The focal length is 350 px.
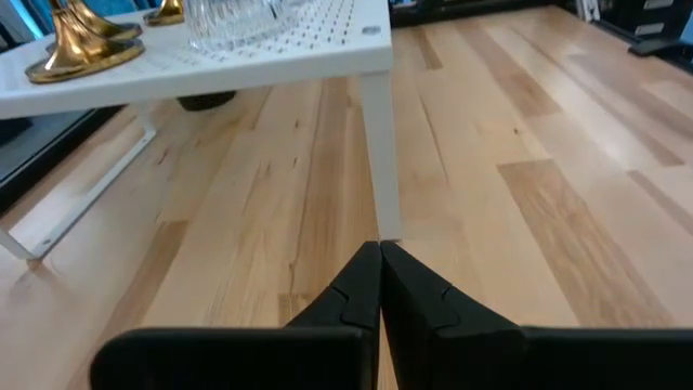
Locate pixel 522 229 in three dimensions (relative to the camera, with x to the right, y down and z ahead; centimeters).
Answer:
(12.4, 2.2, 24.9)

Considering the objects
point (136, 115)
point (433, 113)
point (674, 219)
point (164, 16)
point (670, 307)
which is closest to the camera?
point (670, 307)

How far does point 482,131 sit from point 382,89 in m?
0.21

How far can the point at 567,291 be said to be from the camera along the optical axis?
207 mm

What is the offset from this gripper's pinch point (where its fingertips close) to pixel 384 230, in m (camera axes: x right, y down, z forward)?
(0.016, 0.004, 0.145)

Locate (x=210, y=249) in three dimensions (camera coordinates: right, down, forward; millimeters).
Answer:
(-112, 42, 283)

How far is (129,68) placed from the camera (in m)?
0.20

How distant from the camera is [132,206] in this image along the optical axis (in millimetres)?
350

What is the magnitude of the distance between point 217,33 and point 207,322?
180mm

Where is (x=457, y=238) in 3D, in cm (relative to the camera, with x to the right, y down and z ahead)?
(7.8, 2.9, 25.2)

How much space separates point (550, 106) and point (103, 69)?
0.40 m

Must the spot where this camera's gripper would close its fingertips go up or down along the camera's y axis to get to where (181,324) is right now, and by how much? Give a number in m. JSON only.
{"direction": "down", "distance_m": 0.065}

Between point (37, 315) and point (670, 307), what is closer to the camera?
point (670, 307)

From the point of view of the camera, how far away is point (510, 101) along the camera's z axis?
1.288 feet

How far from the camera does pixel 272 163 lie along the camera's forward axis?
370 mm

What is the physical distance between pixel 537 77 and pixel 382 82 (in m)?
0.34

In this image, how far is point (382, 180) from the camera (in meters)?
0.22

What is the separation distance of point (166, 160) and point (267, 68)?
295mm

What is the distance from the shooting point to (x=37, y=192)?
40.2 centimetres

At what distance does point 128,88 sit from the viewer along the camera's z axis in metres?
0.19

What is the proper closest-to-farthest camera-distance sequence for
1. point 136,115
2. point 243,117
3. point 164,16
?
point 164,16
point 243,117
point 136,115

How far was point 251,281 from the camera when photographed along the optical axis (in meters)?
0.25

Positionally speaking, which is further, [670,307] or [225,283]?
[225,283]

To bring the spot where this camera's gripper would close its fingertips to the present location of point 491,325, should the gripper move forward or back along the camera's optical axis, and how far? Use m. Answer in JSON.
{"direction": "back", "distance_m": 0.052}

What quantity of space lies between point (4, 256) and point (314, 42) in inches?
13.96

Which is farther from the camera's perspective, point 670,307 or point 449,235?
point 449,235

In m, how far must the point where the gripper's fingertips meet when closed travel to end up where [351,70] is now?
0.11
